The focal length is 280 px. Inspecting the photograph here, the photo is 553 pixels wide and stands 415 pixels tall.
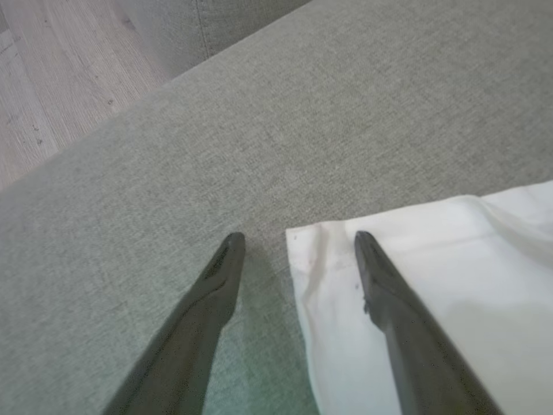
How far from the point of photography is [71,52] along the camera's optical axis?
2.106 ft

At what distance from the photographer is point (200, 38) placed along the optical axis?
257 millimetres

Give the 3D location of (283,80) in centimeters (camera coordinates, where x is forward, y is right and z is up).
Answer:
(13.8, 0.4, 6.1)

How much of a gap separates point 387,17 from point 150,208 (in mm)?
150

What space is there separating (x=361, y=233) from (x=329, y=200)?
0.85 inches

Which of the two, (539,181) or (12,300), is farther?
(12,300)

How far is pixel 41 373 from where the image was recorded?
11.5cm

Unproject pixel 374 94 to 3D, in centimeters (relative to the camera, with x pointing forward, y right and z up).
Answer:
(12.5, 4.4, 5.1)

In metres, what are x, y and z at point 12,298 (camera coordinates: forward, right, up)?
(0.129, -0.119, -0.041)

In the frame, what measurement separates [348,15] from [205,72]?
0.266 feet

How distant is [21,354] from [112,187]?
81 mm

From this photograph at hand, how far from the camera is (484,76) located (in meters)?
0.117

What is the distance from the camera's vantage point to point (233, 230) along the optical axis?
117 mm

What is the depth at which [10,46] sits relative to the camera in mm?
668

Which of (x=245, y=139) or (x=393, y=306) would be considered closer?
(x=393, y=306)

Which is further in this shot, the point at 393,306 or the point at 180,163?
the point at 180,163

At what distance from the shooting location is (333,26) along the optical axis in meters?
0.145

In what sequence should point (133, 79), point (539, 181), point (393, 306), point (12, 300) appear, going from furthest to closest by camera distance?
1. point (133, 79)
2. point (12, 300)
3. point (539, 181)
4. point (393, 306)

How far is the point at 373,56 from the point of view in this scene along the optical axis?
13.3cm

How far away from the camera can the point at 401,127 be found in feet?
0.385

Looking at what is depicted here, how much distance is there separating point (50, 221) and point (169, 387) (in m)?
0.124

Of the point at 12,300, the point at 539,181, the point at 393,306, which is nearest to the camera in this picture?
the point at 393,306

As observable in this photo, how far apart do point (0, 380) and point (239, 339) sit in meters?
0.108
